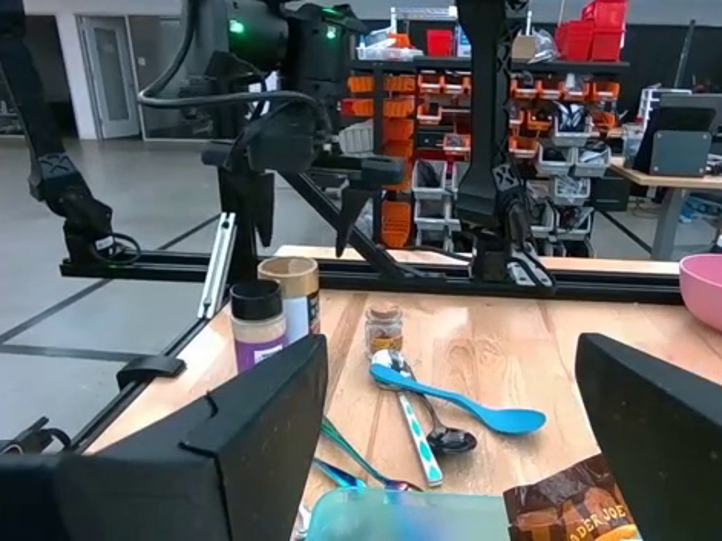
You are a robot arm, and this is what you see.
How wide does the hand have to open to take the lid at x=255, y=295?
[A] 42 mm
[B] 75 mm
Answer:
[A] 42 mm
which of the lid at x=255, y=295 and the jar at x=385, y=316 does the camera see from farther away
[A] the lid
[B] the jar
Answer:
[B] the jar
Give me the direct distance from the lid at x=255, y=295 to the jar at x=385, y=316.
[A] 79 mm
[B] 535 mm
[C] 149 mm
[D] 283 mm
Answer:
[C] 149 mm
